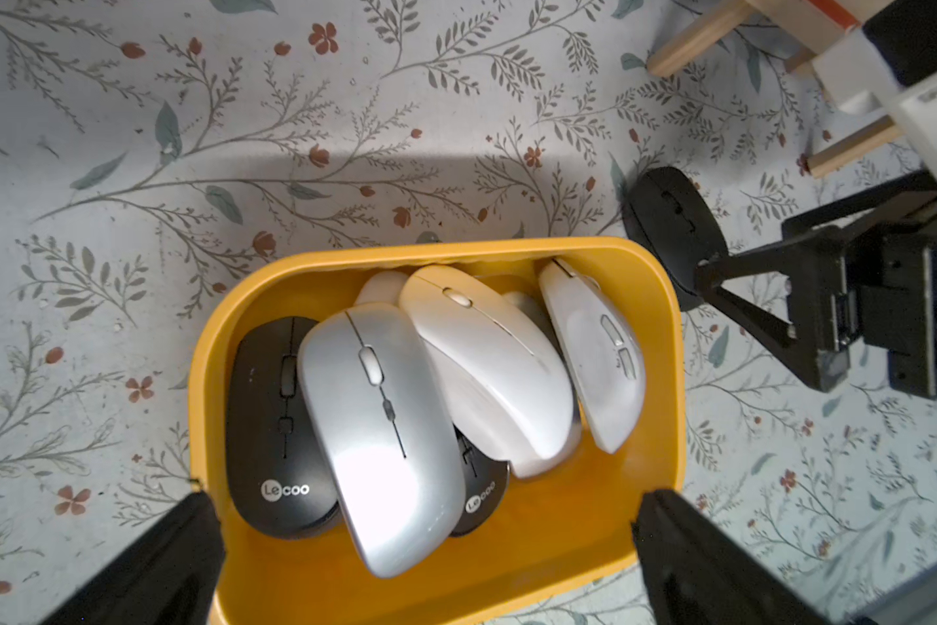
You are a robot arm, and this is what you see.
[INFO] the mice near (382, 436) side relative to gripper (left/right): left
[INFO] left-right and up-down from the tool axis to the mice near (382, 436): 2 cm left, then 5 cm down
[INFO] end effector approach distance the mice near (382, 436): 7 cm
